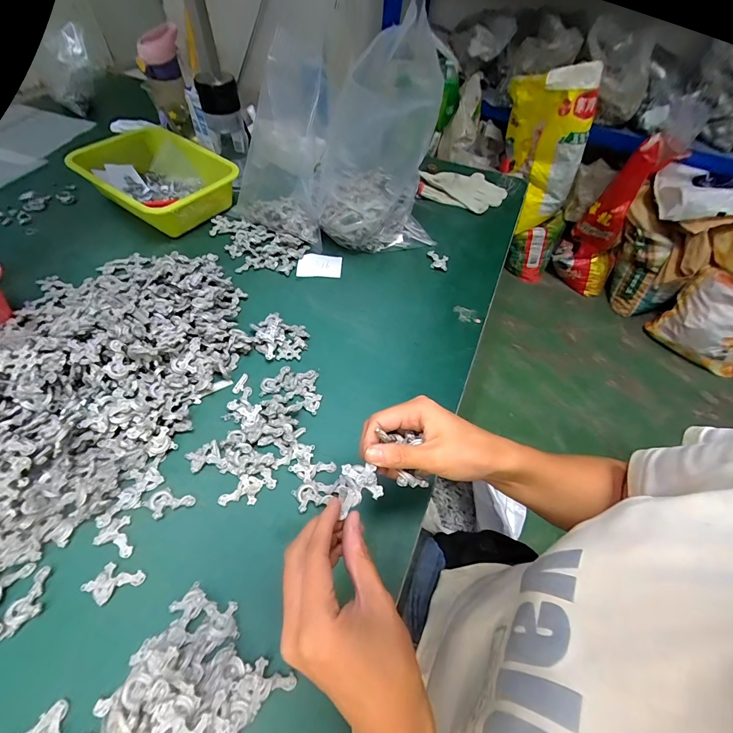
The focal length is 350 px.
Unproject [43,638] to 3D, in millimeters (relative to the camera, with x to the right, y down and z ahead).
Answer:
(-285, 240, 314)

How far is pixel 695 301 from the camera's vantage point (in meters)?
1.479

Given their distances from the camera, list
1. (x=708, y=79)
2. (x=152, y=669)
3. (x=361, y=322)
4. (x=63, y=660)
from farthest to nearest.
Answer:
(x=708, y=79) → (x=361, y=322) → (x=63, y=660) → (x=152, y=669)

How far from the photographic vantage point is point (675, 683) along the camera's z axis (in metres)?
0.155

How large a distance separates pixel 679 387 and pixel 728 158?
988mm

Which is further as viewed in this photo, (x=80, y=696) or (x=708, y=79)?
(x=708, y=79)

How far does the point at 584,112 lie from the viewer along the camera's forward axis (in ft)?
4.453

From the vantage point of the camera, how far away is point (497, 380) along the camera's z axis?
4.410 ft

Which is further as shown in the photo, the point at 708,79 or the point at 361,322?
the point at 708,79

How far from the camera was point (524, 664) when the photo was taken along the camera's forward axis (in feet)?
0.644

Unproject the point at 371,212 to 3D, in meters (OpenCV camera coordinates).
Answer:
(0.009, -0.263, 0.602)

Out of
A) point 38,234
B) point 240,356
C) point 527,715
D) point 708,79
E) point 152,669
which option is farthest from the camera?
point 708,79

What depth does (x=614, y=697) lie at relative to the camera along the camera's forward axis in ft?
0.539

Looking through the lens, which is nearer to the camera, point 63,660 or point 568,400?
point 63,660

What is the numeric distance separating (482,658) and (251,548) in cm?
22.8

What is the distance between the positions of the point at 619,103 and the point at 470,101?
596mm

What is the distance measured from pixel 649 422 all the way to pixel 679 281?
0.675 meters

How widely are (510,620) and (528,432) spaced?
1140 mm

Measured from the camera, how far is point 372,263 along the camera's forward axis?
0.628 m

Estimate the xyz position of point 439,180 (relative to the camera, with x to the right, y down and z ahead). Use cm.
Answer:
(15.5, -39.3, 74.5)

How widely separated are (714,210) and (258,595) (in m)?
1.893

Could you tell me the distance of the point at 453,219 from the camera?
0.717 meters

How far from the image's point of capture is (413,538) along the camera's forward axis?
0.379m
